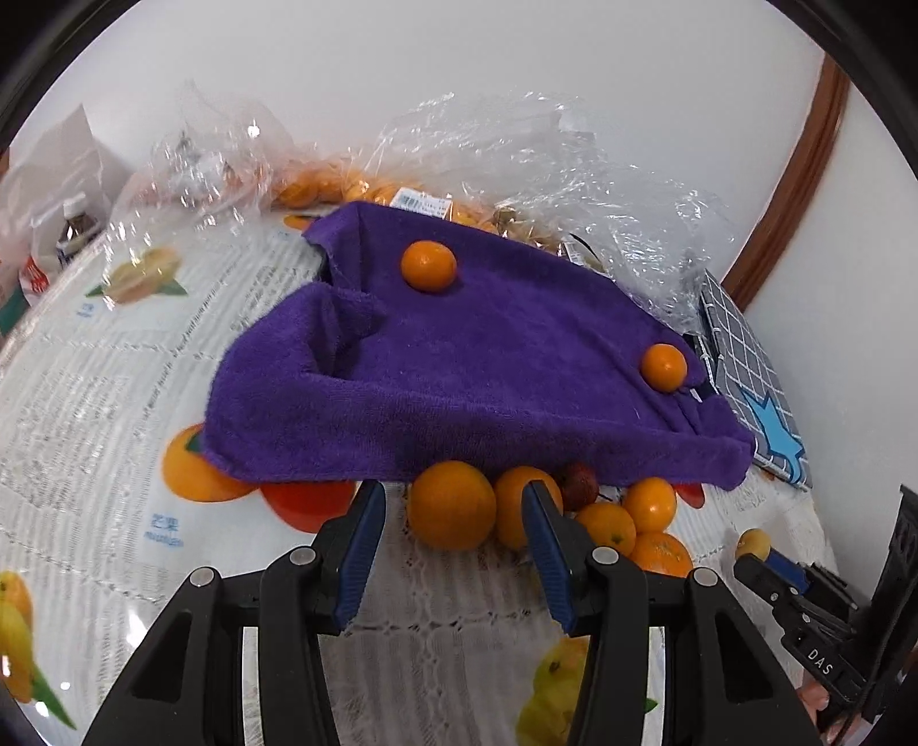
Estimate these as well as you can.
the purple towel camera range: 20.4 cm.
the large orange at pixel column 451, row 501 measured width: 3.1 cm.
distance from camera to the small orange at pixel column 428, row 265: 22.7 cm.
